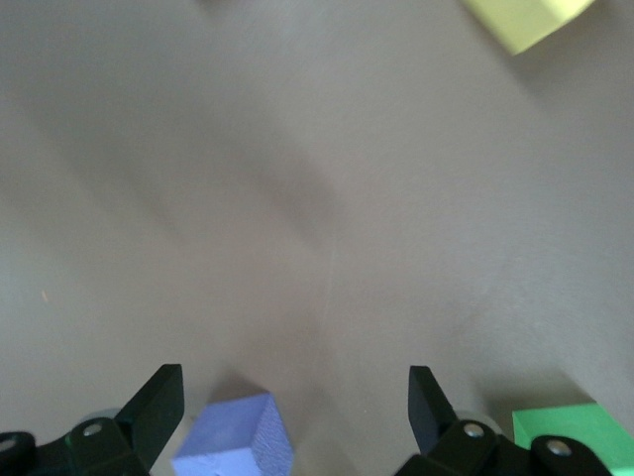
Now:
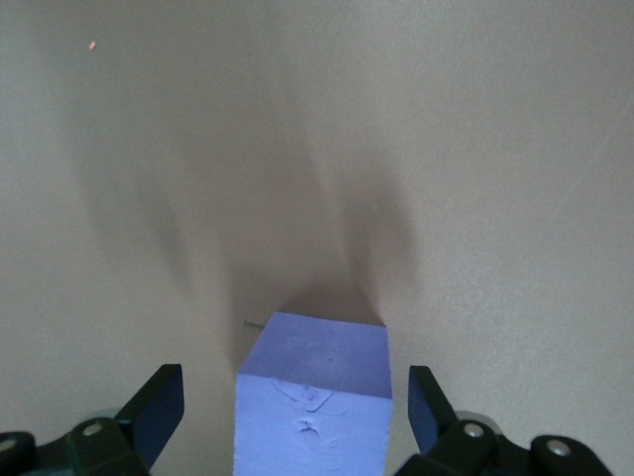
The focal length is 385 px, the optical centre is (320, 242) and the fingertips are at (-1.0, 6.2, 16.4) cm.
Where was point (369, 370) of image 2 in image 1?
[245, 431]
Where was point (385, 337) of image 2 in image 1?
[265, 401]
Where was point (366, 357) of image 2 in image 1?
[247, 422]
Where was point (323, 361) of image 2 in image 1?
[221, 434]
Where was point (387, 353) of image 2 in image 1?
[261, 414]
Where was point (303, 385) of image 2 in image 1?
[206, 455]
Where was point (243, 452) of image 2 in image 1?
out of view
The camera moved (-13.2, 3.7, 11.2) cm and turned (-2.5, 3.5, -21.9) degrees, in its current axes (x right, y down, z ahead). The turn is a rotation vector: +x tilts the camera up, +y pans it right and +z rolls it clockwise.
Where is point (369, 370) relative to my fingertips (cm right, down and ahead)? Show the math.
Same point in image 1: (245, 431)
Lens distortion: small
Without the rotation = (245, 431) rotated by (2.5, -3.5, 21.9) degrees = (160, 369)
Parallax in x = 160 - 369 = -209 px
Pixels from centre = 160 - 320 = -160 px
Depth = (focal length * move right - pixels from centre * move ahead) / parallax = (385 * (-13.2) - (-160) * 11.2) / (-209) = (-5082 - (-1792)) / (-209) = -3290 / (-209) = 15.7 cm
Right of the camera = (x - centre x) * depth / focal length = (369 - 320) * 15.7 / 385 = 2.0 cm
Down from the camera = (y - centre y) * depth / focal length = (370 - 242) * 15.7 / 385 = 5.2 cm
Offset = (right, down, depth) - fingertips = (2.0, 5.2, 15.7) - (-1.0, 6.2, 16.4) = (3.0, -1.0, -0.7) cm
Would the fingertips close on that exact spot? maybe
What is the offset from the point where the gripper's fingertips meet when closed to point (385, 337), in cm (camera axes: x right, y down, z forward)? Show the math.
Same point in image 1: (265, 401)
Lens distortion: small
Without the rotation = (265, 401) rotated by (2.5, -3.5, 21.9) degrees = (190, 348)
Parallax in x = 190 - 385 = -195 px
Pixels from centre = 190 - 320 = -130 px
Depth = (focal length * move right - pixels from centre * move ahead) / parallax = (385 * (-13.2) - (-130) * 11.2) / (-195) = (-5082 - (-1456)) / (-195) = -3626 / (-195) = 18.6 cm
Right of the camera = (x - centre x) * depth / focal length = (385 - 320) * 18.6 / 385 = 3.1 cm
Down from the camera = (y - centre y) * depth / focal length = (337 - 242) * 18.6 / 385 = 4.6 cm
Offset = (right, down, depth) - fingertips = (3.1, 4.6, 18.6) - (-1.0, 6.2, 16.4) = (4.1, -1.6, 2.2) cm
Would the fingertips close on that exact spot? no
